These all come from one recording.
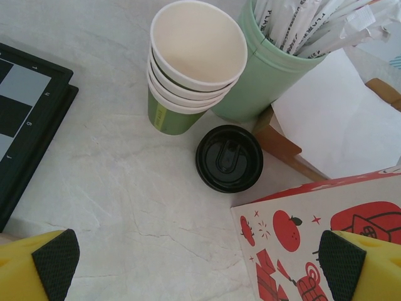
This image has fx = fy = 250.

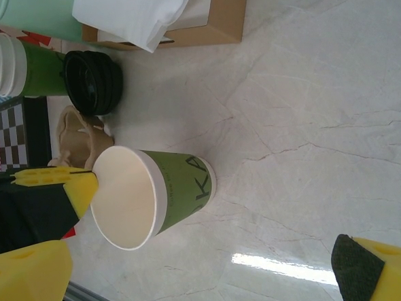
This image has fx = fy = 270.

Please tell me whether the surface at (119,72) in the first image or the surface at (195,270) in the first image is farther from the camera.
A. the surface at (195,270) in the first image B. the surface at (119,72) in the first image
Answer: B. the surface at (119,72) in the first image
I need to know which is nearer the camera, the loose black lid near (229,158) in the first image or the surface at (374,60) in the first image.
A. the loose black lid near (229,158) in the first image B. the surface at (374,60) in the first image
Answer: A. the loose black lid near (229,158) in the first image
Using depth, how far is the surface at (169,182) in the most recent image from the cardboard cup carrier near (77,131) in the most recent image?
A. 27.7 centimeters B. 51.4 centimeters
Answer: A. 27.7 centimeters
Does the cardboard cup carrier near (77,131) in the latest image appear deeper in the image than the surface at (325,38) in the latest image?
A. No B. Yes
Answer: B. Yes
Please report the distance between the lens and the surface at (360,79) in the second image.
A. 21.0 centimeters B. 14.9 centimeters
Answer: A. 21.0 centimeters
